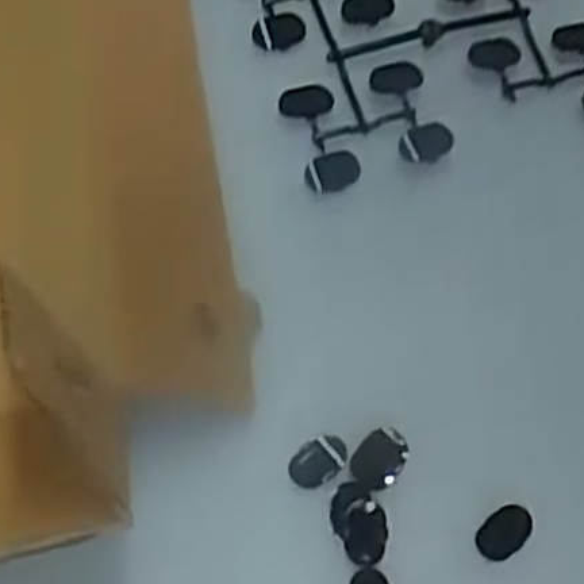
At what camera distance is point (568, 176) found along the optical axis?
14.72 inches

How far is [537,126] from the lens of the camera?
37.7 centimetres

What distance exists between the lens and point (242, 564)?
1.031ft

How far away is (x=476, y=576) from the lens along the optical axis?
312 mm

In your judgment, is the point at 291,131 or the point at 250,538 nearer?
the point at 250,538

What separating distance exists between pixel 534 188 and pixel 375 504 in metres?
0.130

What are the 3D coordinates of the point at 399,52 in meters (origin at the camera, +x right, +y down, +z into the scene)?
(0.038, -0.085, 0.382)

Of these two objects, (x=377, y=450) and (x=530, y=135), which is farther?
(x=530, y=135)

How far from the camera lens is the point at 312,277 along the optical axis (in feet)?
1.141

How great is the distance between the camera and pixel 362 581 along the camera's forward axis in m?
0.310

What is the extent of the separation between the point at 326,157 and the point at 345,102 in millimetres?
25

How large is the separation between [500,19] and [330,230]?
4.13 inches

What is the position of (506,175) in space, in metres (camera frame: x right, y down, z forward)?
(0.076, -0.041, 0.373)

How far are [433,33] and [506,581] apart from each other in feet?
0.645

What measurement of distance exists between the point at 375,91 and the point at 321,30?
0.034 meters

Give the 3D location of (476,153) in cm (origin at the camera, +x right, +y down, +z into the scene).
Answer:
(6.5, -4.8, 37.2)

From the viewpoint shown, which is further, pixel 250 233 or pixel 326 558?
pixel 250 233

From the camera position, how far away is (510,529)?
318mm

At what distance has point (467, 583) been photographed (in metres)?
0.311

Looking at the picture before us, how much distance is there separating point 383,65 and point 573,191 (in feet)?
0.265

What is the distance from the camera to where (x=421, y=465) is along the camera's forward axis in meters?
0.325
